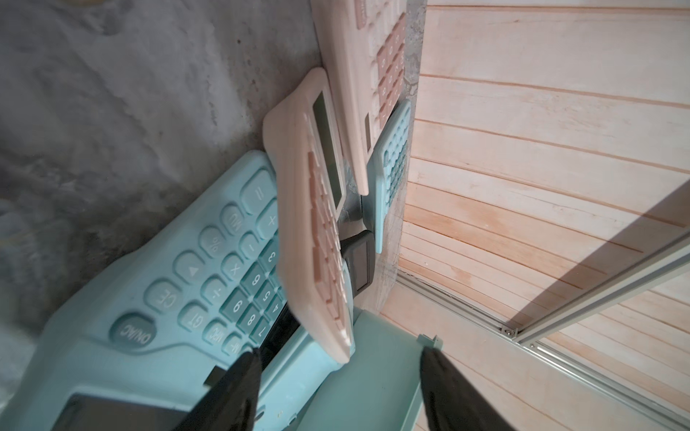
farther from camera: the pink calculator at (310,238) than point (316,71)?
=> Nope
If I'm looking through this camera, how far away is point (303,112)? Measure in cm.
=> About 12.5 cm
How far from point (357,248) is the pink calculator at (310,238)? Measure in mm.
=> About 176 mm
